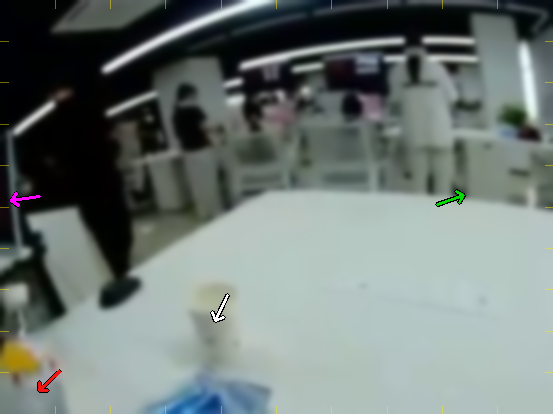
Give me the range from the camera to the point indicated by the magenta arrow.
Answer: 0.51 m
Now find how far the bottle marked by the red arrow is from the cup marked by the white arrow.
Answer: 0.22 m
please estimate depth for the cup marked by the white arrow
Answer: 0.37 m
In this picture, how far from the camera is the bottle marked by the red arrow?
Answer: 0.27 m
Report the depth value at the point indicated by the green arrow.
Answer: 2.79 m
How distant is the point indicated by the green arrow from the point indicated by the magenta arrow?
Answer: 3.13 m
